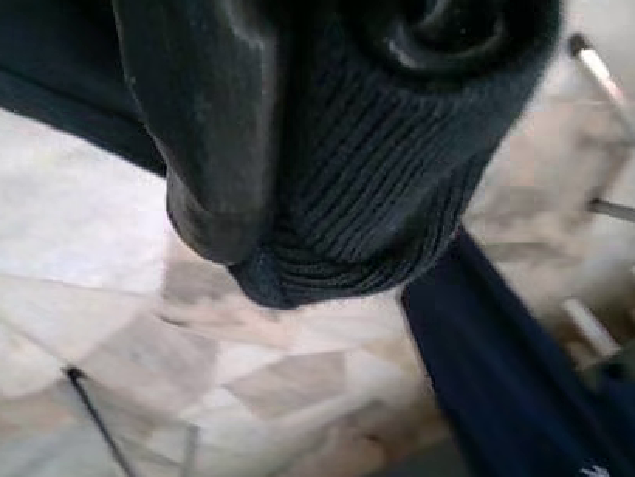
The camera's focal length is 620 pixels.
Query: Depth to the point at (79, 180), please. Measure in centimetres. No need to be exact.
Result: About 87 centimetres.
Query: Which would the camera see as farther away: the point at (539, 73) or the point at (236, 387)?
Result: The point at (236, 387).
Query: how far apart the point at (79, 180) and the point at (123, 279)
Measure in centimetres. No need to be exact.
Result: About 21 centimetres.
